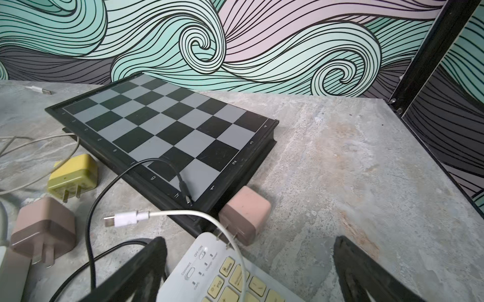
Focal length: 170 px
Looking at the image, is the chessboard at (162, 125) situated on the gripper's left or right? Left.
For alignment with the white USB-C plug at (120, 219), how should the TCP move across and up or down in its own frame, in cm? Go 10.3 cm left and 2.1 cm down.
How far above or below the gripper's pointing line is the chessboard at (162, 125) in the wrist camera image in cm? It's 0.4 cm up.
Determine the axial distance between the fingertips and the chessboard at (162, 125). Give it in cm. 18.0 cm more.
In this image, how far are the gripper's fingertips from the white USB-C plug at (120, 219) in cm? Something like 11.1 cm.
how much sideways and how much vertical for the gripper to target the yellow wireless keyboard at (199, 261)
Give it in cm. Translate 4.7 cm left and 7.8 cm down.
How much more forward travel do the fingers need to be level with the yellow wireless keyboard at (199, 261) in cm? Around 4.0 cm to go.
